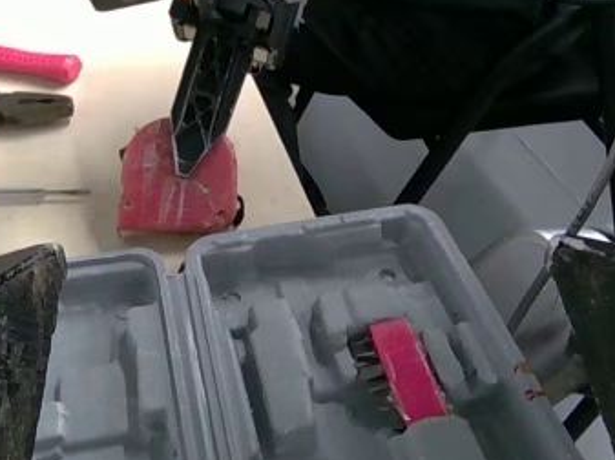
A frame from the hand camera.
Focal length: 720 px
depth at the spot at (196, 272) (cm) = 30.6
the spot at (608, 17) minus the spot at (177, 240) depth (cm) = 53.8
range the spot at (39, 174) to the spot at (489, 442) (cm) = 26.3
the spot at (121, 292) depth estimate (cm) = 31.1
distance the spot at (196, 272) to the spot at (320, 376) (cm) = 6.9
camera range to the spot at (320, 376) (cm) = 28.4
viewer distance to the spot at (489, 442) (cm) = 26.8
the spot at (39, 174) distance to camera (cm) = 38.1
